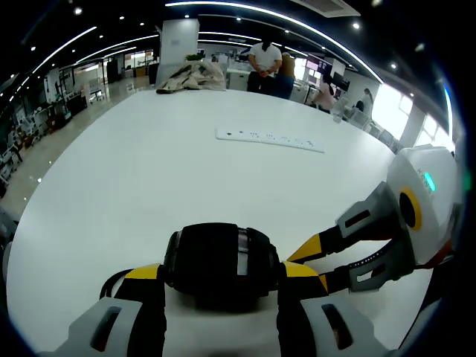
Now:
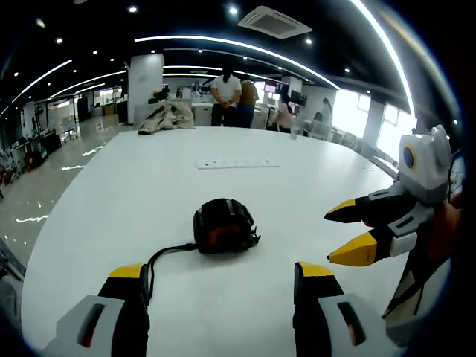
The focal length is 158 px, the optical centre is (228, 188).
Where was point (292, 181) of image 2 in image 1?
[337, 176]
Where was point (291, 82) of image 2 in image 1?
[334, 64]
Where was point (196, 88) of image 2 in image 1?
[234, 56]
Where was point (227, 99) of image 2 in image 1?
[266, 68]
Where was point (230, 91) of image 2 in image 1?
[269, 60]
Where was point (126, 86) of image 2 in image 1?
[157, 49]
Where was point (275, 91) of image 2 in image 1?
[317, 69]
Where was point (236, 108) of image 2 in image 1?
[274, 79]
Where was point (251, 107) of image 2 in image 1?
[291, 80]
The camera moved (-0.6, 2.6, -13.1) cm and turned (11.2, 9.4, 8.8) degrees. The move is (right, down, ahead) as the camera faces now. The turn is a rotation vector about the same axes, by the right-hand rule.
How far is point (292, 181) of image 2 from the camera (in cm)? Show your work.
Same point in image 1: (337, 176)
Lens distortion: too large to triangulate
Depth: about 48.3 cm
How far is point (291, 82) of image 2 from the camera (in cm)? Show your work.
Same point in image 1: (334, 64)
Lens distortion: too large to triangulate
Depth: about 509.7 cm
